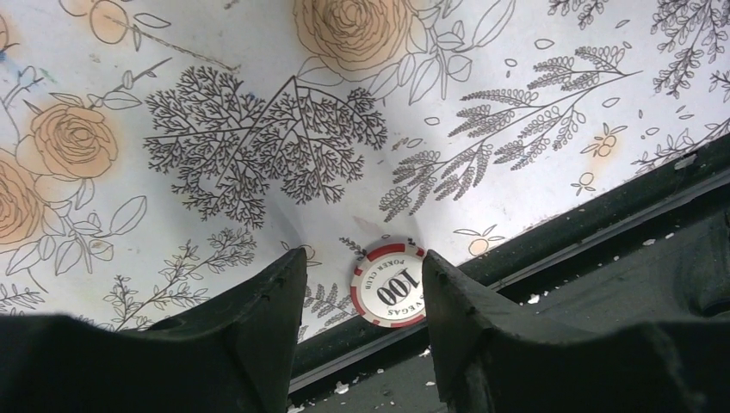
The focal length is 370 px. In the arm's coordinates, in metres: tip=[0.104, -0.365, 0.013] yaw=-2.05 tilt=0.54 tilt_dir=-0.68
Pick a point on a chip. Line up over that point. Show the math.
Chip: pixel (386, 288)
Going straight down, the gripper lands at: (360, 251)
Error right in the picture ~ 0.011 m
Error up in the picture ~ -0.018 m
Picture right, in the arm's axes = (cos(yaw), sin(yaw)) = (cos(-2.05), sin(-2.05)) = (-0.461, -0.887)
Picture up, in the arm's axes = (-sin(yaw), cos(yaw)) = (0.887, -0.461)
Move = error right * picture right + error up * picture up = 0.011 * (-0.461, -0.887) + (-0.018) * (0.887, -0.461) = (-0.021, -0.001) m
Target = tip + move = (0.104, -0.365) + (-0.021, -0.001) = (0.083, -0.366) m
Distance to move = sqrt((-0.021)**2 + (-0.001)**2) = 0.021 m
Lined up already (within 0.02 m)? 0.021 >= 0.02, so no
